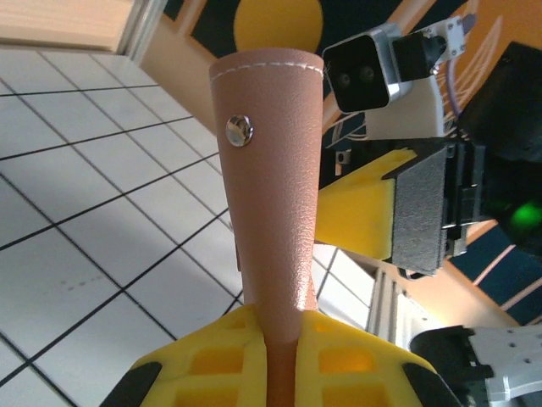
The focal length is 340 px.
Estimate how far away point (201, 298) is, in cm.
39.7
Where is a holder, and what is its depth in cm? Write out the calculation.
Location: (271, 170)
Edges: (266, 48), (266, 348)
Apparent size = 348 - 48 = 300 px
Physical size ≈ 6.3 cm
Depth = focal length × physical size / apparent size = 340 × 6.3 / 300 = 7.1 cm
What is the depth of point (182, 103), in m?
0.750
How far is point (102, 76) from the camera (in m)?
0.595
